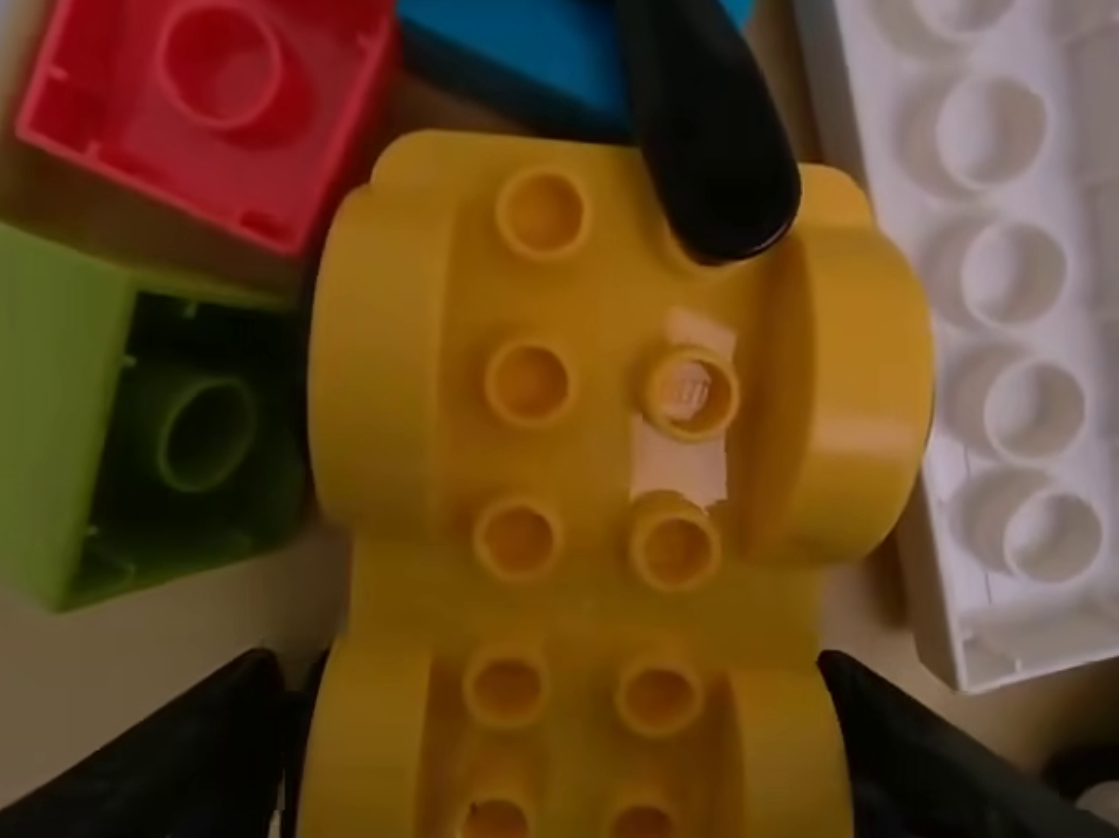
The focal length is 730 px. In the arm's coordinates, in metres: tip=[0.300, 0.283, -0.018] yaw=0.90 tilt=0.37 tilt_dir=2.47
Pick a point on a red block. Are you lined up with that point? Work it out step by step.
Red block: at (205, 90)
Spot straight below the gripper: (542, 693)
Error right in the picture ≈ -0.038 m
Error up in the picture ≈ 0.073 m
Picture right, in the arm's axes = (cos(yaw), sin(yaw)) = (cos(0.90), sin(0.90)) = (0.622, 0.783)
Picture up, in the arm's axes = (-sin(yaw), cos(yaw)) = (-0.783, 0.622)
Move = error right × picture right + error up × picture up = -0.038 × (0.622, 0.783) + 0.073 × (-0.783, 0.622) = (-0.081, 0.016) m
New position = tip + move = (0.300, 0.283) + (-0.081, 0.016) = (0.219, 0.299) m
Length of the move = √((-0.081)² + 0.016²) = 0.083 m
Lined up (within 0.02 m)? 0.083 ≥ 0.02, so no
